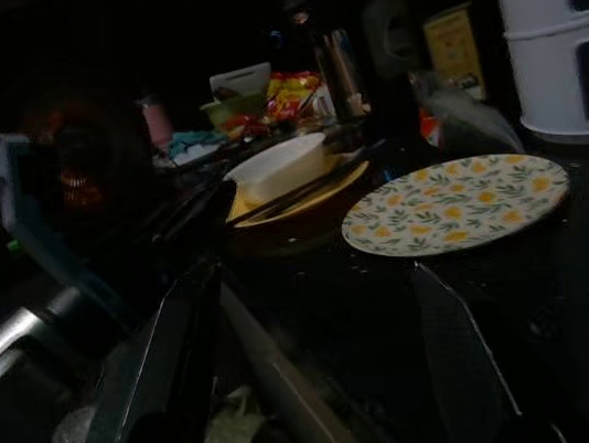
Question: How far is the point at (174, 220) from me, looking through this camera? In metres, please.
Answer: 0.273 m

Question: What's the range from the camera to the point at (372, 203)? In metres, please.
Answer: 0.478 m

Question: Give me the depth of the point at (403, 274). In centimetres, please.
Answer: 34.3 cm

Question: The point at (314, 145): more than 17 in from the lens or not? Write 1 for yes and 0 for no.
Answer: 1

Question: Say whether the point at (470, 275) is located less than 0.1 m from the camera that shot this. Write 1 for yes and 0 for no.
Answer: 0

